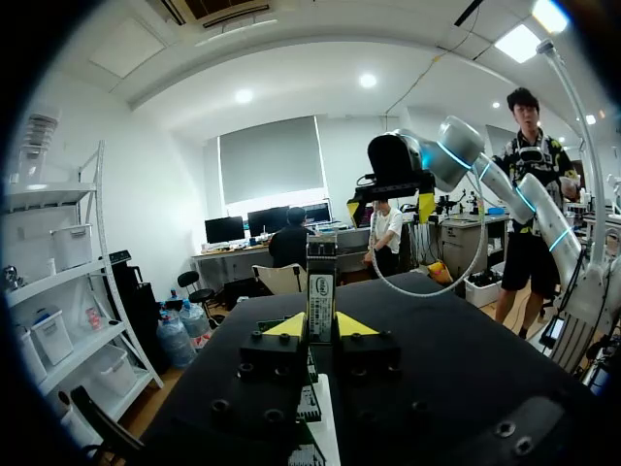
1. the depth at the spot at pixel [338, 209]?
Around 10.0 ft
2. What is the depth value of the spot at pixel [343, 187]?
Around 9.9 ft
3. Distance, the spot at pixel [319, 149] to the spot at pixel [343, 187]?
Around 2.3 ft
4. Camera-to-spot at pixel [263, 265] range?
Around 10.0 ft
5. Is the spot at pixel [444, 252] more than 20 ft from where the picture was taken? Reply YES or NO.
NO
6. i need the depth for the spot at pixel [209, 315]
Around 6.5 ft
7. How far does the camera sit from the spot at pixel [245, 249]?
Around 7.7 ft
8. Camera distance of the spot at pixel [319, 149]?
Around 9.6 ft
